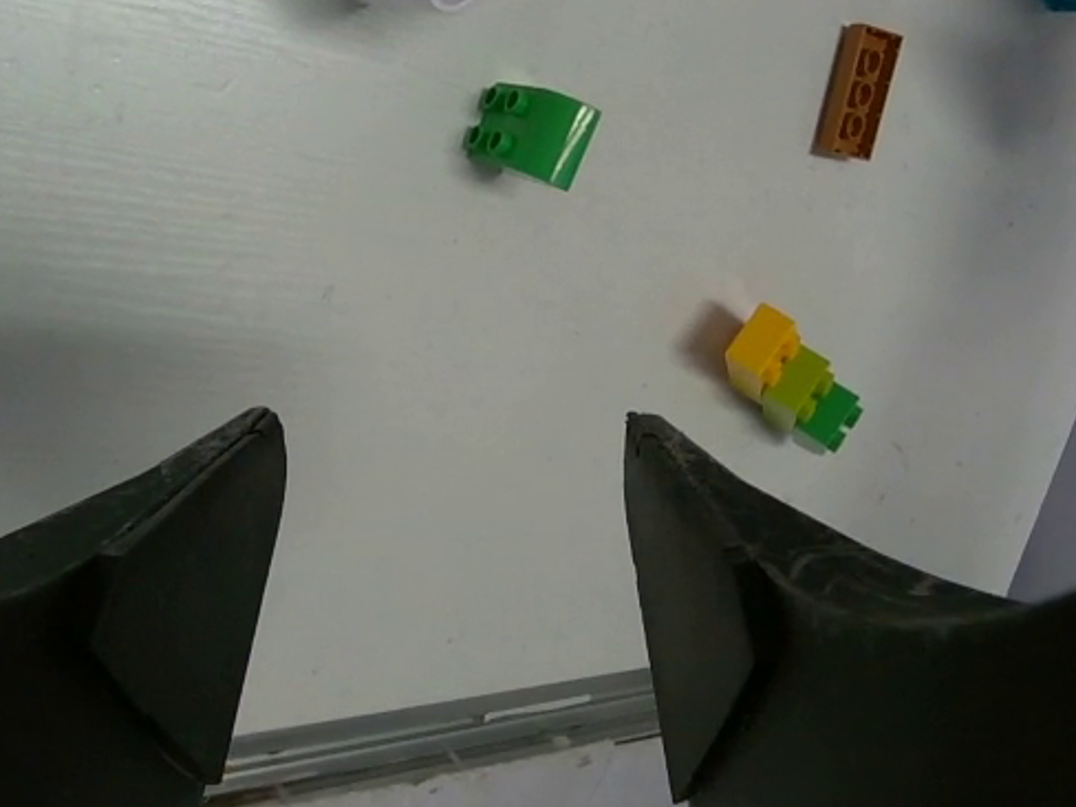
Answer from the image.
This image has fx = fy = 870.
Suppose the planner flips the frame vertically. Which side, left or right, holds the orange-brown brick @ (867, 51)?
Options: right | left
right
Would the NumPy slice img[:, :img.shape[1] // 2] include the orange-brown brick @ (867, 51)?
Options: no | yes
no
